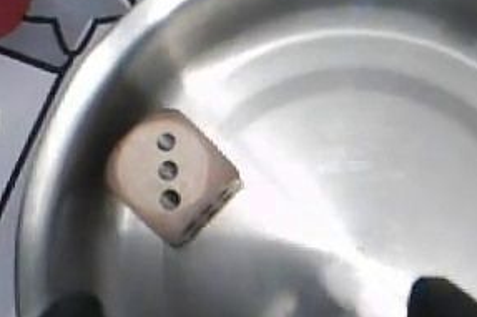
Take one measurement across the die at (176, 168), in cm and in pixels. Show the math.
Real span ~ 2.8 cm
Endpoints: (134, 211), (207, 138)
Span in pixels = sqrt((207 - 134)**2 + (211 - 138)**2) = 103 px
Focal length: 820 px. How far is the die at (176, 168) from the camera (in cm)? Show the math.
Distance from the camera = focal length * real span / span in pixels = 820 * 2.8 / 103 = 22.3 cm
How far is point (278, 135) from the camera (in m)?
0.251
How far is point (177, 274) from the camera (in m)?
0.245
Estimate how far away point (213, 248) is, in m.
0.246
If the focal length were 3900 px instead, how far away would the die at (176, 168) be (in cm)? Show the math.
Distance from the camera = focal length * real span / span in pixels = 3900 * 2.8 / 103 = 106.0 cm
